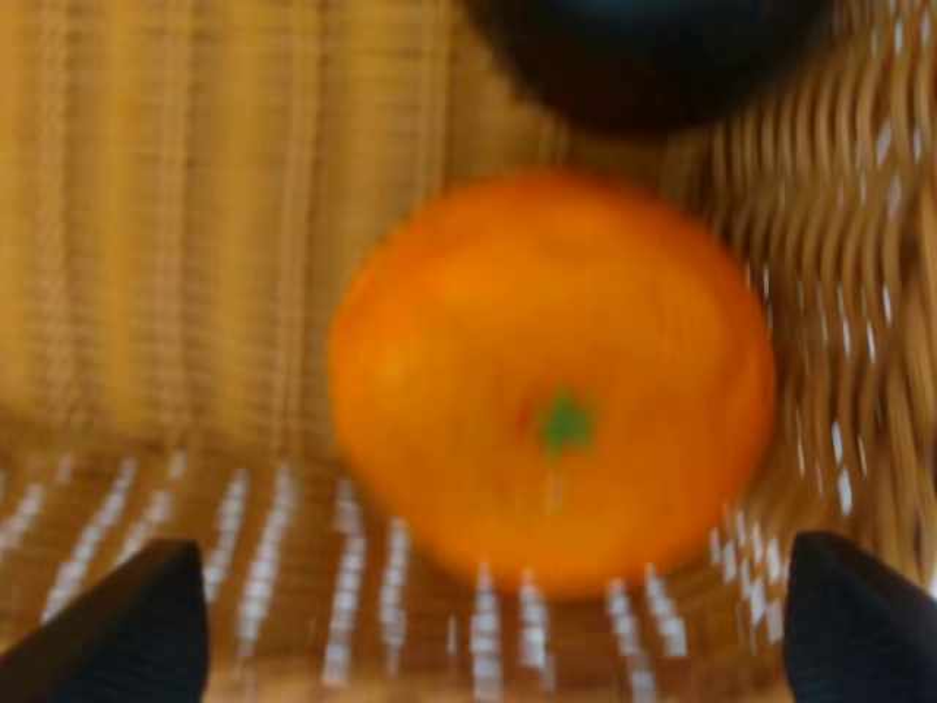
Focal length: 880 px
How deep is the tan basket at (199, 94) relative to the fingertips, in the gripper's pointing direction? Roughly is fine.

approximately 4 in

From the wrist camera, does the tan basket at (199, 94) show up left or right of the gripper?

left

